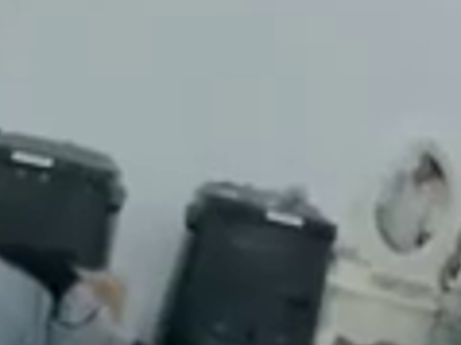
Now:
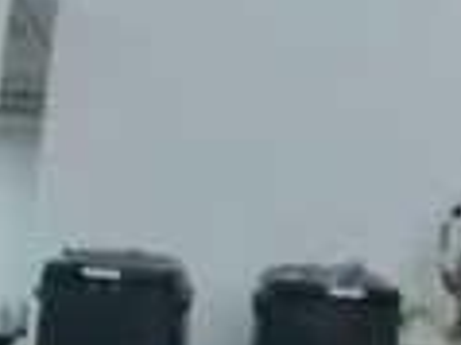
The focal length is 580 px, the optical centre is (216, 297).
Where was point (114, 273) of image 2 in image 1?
[45, 161]
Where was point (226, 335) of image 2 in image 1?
[154, 244]
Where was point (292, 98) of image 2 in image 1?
[257, 13]
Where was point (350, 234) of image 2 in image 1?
[290, 162]
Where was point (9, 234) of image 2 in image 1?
out of view
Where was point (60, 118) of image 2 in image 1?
out of view
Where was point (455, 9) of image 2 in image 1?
out of view
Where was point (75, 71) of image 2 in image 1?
out of view
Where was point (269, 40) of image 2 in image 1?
out of view
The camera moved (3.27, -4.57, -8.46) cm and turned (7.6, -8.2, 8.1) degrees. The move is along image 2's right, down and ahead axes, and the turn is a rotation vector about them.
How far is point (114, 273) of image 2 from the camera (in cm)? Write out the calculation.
Match in image 1: (45, 161)
Lens distortion: too large to triangulate
Depth: about 203.8 cm
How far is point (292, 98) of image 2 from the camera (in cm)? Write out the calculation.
Match in image 1: (257, 13)
Lens distortion: too large to triangulate
Depth: about 278.8 cm
